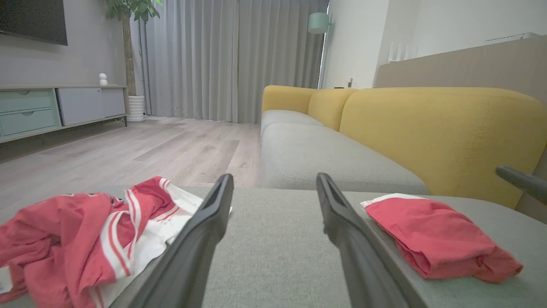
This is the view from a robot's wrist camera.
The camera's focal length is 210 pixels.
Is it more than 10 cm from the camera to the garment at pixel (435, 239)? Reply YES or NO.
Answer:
YES
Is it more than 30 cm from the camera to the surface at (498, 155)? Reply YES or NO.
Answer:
YES
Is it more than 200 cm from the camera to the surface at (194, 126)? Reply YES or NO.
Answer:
YES
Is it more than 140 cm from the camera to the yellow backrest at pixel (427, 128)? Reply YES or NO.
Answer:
NO
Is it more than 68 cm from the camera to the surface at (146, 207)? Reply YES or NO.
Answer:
NO
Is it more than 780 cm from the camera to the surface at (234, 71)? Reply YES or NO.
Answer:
NO
